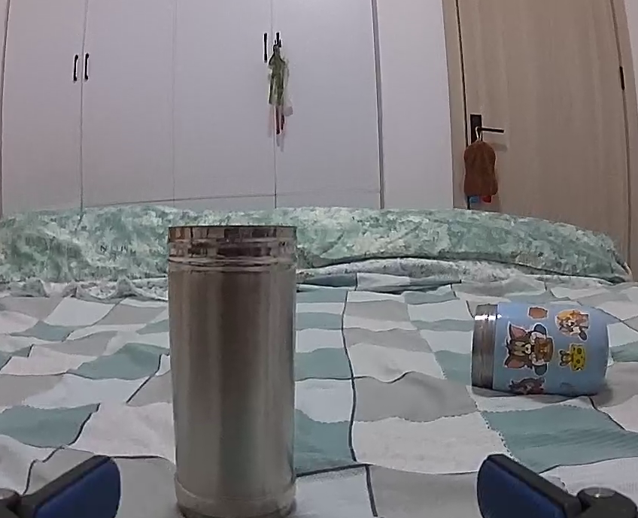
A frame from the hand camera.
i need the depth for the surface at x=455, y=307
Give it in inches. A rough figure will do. 35
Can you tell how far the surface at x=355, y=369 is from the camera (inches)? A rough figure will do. 21
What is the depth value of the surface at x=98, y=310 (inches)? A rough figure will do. 35
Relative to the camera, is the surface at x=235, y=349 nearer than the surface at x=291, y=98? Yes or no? yes
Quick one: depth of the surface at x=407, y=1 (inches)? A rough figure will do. 89
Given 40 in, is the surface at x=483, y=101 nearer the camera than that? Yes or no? no
